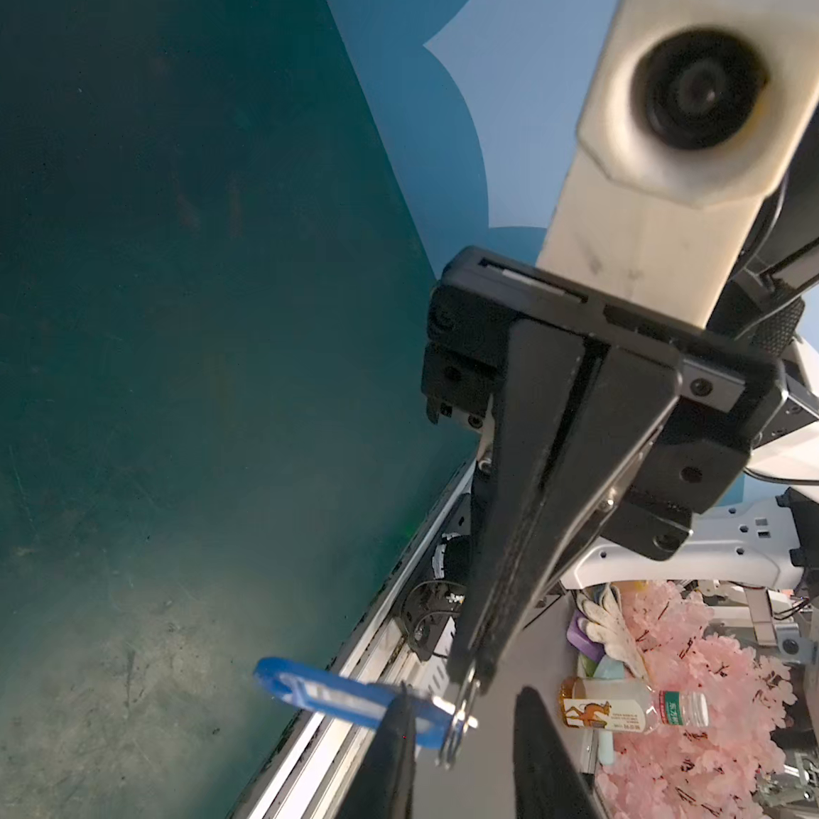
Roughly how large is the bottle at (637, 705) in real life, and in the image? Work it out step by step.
Actual size ≈ 20.6 cm
Edge pixels: (559, 701), (707, 710)
Size in pixels = √((707 - 559)² + (710 - 701)²) = 148 px
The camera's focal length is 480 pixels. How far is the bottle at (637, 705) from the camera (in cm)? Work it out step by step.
Distance from the camera = focal length · actual size / size in pixels = 480 · 20.6 / 148 = 66.8 cm
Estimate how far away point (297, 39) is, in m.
0.492
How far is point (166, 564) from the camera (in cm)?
29.4
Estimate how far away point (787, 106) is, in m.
0.068
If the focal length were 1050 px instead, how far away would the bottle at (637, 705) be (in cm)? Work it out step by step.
Distance from the camera = focal length · actual size / size in pixels = 1050 · 20.6 / 148 = 146.1 cm
